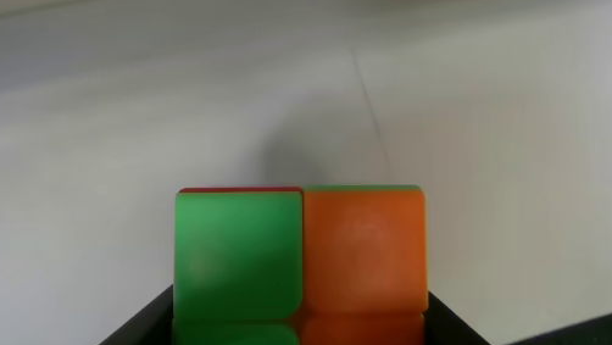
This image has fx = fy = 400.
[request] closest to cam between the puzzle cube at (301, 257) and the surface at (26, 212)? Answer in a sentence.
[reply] Comparing the puzzle cube at (301, 257) with the surface at (26, 212), the nearer to the camera is the puzzle cube at (301, 257).
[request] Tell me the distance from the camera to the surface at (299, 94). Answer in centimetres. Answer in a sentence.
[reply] The surface at (299, 94) has a depth from the camera of 22.7 cm.
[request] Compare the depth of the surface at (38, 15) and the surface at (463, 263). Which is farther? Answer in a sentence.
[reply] Given the surface at (38, 15) and the surface at (463, 263), the farther one from the lens is the surface at (38, 15).
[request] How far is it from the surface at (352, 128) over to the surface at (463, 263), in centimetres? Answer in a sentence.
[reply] The Euclidean distance from the surface at (352, 128) to the surface at (463, 263) measures 9.2 cm.
